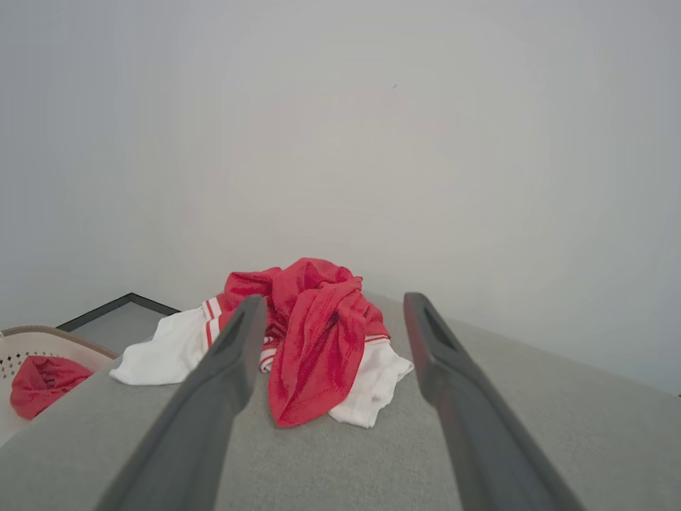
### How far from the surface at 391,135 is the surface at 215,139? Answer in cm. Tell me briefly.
I get 39.1 cm.

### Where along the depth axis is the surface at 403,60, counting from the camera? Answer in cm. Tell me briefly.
Around 60.2 cm.

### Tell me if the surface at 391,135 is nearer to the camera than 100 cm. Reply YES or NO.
YES

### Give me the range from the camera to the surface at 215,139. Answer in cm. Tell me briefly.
Its depth is about 76.3 cm.

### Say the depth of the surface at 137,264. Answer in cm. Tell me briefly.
About 97.9 cm from the camera.

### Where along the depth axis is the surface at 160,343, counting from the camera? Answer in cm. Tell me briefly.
The depth is 36.7 cm.

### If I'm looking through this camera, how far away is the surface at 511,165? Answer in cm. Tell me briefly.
About 62.7 cm.

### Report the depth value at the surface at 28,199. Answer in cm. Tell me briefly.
It's roughly 69.1 cm from the lens.

